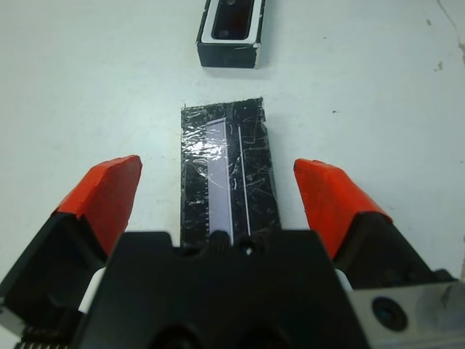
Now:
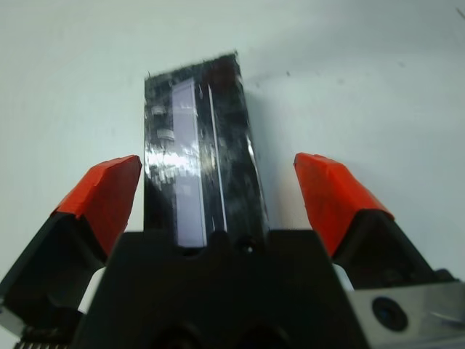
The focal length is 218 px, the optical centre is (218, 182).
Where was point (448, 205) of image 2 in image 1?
[376, 72]
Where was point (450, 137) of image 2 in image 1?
[391, 41]
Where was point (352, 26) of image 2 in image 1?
out of view
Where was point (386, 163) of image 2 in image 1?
[347, 48]
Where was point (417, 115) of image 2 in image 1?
[376, 27]
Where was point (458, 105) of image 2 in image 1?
[403, 27]
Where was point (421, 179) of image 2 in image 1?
[365, 58]
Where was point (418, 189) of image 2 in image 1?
[361, 62]
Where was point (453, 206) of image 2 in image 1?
[378, 73]
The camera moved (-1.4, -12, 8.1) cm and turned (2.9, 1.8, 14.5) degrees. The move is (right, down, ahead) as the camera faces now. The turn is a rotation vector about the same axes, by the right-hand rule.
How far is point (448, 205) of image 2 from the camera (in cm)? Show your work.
In image 1: (376, 72)
Lens distortion: too large to triangulate
Depth ≈ 10.2 cm
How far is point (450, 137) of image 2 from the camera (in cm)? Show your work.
In image 1: (391, 41)
Lens distortion: too large to triangulate
Depth ≈ 11.1 cm
